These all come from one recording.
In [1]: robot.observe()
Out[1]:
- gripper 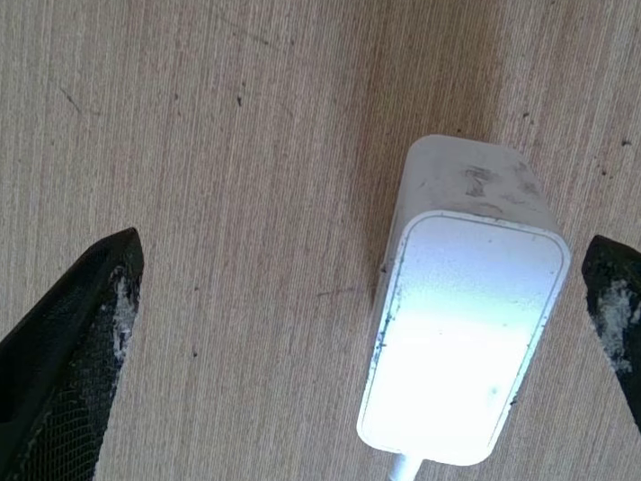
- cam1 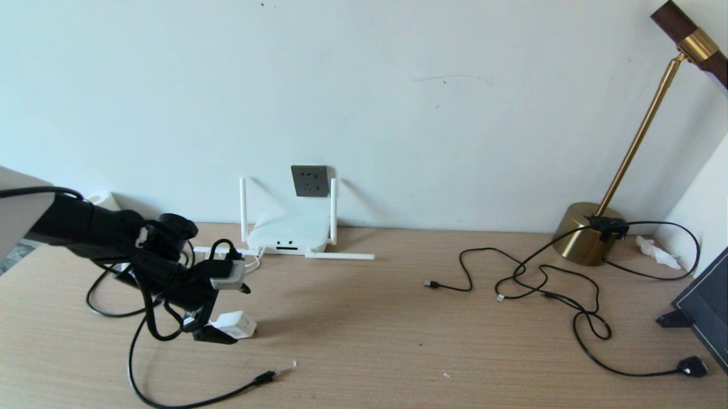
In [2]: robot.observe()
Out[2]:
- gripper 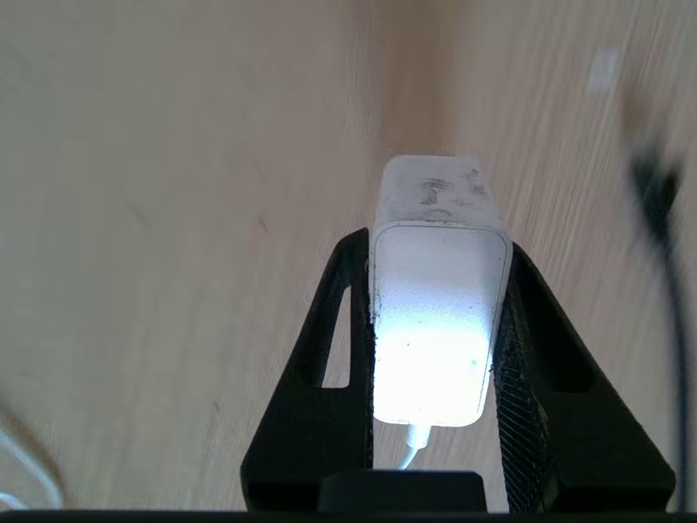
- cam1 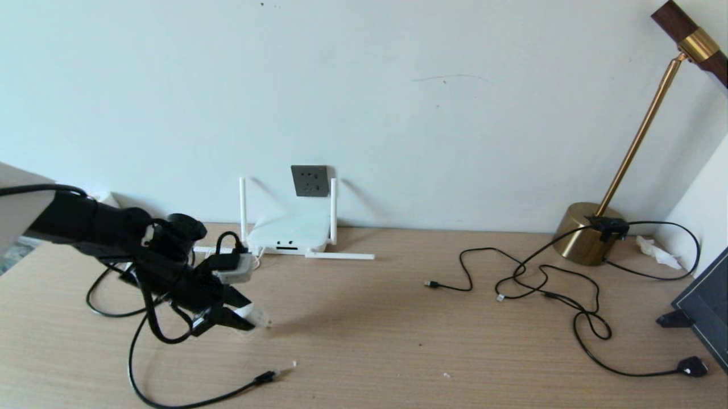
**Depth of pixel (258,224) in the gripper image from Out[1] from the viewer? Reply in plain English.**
Looks like 16.6 cm.

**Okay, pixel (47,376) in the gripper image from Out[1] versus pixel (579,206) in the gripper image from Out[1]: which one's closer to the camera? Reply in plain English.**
That would be pixel (47,376) in the gripper image from Out[1].

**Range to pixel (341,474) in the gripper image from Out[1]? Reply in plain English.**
Maybe 17.7 cm.

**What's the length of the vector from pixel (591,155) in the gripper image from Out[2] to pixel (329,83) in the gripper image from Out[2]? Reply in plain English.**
Looks like 10.1 cm.

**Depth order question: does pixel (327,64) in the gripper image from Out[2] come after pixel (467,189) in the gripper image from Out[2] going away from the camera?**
Yes.

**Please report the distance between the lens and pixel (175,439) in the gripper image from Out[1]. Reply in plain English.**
17.9 cm, roughly.

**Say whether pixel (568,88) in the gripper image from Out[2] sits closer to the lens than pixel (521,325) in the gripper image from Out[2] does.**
No.

